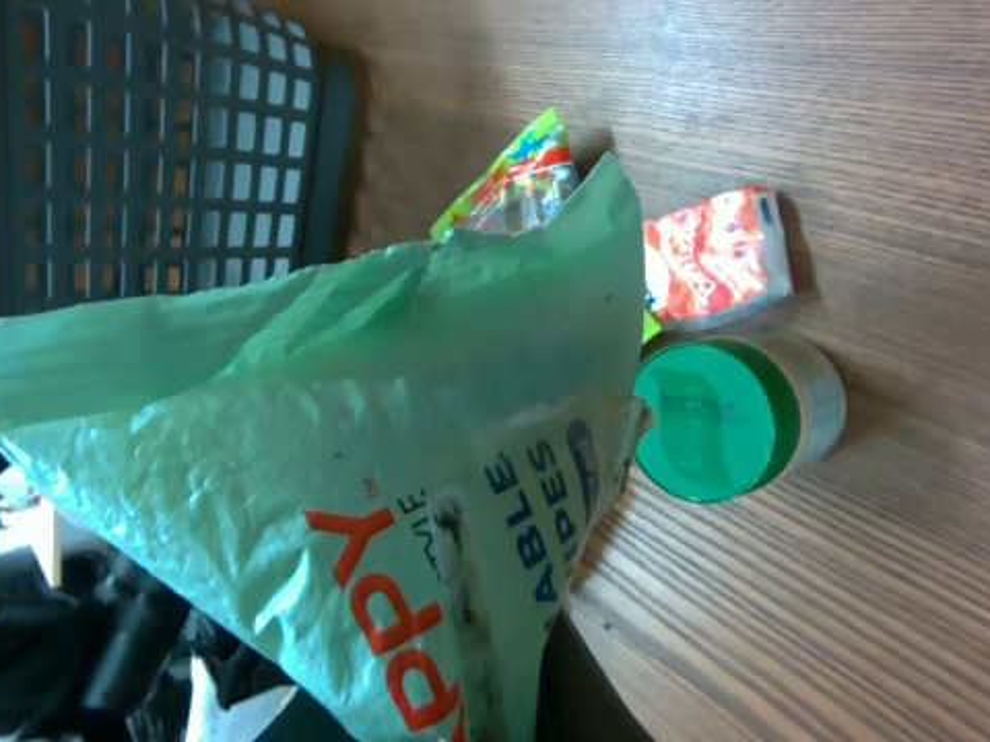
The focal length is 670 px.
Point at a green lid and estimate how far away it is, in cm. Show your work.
Pixel: (714, 450)
Opposite edges: (715, 338), (720, 499)
Apparent span = sqrt((720 - 715)**2 + (499 - 338)**2) = 161 px
Physical span ~ 6.2 cm
Distance from the camera = focal length * physical span / apparent span = 670 * 6.2 / 161 = 25.8 cm
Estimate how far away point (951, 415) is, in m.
0.273
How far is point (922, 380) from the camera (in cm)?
27.9
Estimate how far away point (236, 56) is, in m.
0.465
